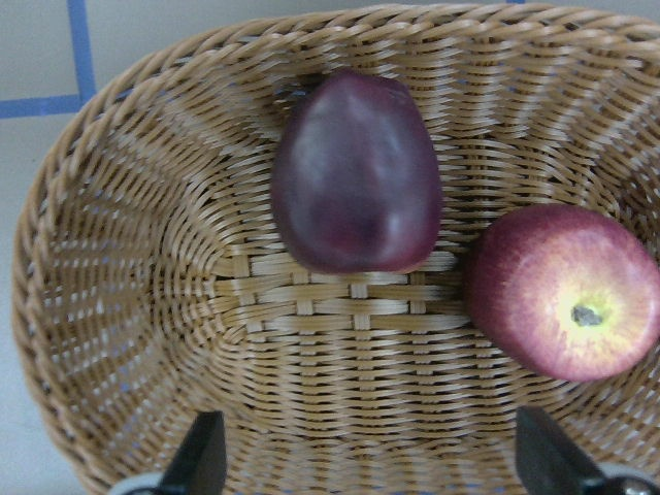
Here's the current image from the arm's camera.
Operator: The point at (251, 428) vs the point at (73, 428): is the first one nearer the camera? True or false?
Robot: false
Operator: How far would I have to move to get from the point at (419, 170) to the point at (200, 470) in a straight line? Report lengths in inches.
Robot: 5.0 inches
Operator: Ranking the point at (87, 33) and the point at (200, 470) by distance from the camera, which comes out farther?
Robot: the point at (87, 33)
